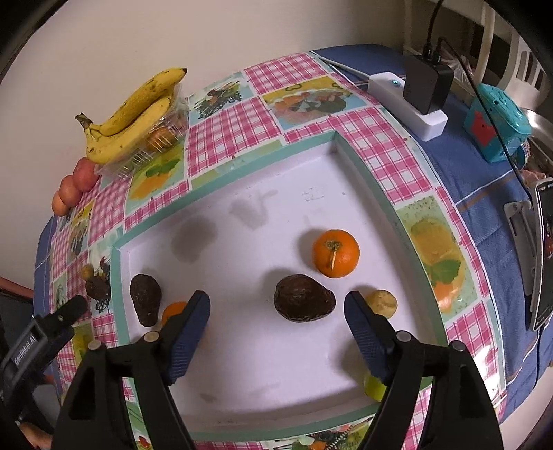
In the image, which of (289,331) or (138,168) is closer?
(289,331)

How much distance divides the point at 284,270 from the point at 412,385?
0.14m

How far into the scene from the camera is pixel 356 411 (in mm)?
111

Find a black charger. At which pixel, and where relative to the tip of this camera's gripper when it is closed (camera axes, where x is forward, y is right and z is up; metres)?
[415, 93], offset (0.027, 0.154, 0.196)

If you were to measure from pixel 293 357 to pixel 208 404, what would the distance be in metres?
0.10

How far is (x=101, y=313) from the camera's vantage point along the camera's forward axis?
0.22 m

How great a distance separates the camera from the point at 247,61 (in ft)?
0.99

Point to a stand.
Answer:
(523, 245)

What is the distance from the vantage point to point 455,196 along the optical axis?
15.7 centimetres

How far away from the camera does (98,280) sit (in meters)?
0.21

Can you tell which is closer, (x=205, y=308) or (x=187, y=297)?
(x=205, y=308)

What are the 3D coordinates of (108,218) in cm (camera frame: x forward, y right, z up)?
(26.5, -27.1, 3.1)

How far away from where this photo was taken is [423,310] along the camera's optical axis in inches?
5.15

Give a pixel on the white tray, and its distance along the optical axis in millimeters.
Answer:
(363, 166), 160 millimeters

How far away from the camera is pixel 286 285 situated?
146 mm

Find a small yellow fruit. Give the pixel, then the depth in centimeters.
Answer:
(381,303), 13.0 centimeters

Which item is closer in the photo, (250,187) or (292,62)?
(250,187)

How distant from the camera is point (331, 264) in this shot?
13.8cm

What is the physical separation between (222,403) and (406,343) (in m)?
0.17

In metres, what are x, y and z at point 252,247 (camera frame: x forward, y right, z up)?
(0.189, -0.021, -0.008)

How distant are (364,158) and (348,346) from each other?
176mm

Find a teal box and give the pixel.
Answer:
(504,108)
